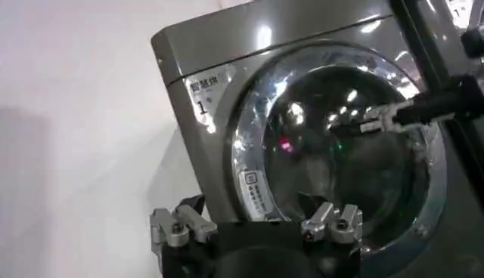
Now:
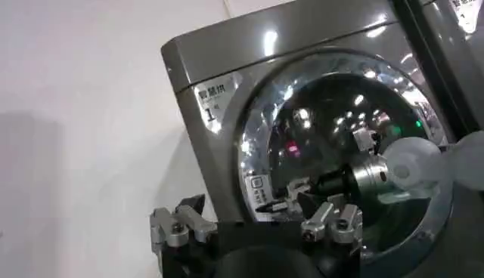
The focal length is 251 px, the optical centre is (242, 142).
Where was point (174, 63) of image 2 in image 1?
[164, 53]
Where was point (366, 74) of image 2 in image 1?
[361, 68]
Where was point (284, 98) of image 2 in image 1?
[278, 92]
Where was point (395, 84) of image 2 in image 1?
[390, 78]
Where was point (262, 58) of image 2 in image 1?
[256, 50]
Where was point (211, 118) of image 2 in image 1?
[203, 112]
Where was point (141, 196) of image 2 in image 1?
[131, 194]
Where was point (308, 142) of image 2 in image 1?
[300, 138]
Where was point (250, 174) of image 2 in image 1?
[244, 170]
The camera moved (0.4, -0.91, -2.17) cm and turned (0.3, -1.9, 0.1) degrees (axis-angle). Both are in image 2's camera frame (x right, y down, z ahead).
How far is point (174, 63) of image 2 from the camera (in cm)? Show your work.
In image 1: (164, 53)
Lens distortion: small
With the camera's turn undone = (164, 53) rotated by (-0.3, 1.9, -0.1) degrees = (173, 55)
Disparity in y = 55 - 63 = -8 px, too small to triangulate
Estimated depth ≈ 62.3 cm
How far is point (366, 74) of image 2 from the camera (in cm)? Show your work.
In image 1: (361, 68)
Lens distortion: small
With the camera's turn undone = (361, 68) rotated by (-0.3, 1.9, -0.1) degrees = (371, 68)
Disparity in y = 68 - 74 = -6 px, too small to triangulate
Estimated depth ≈ 63.5 cm
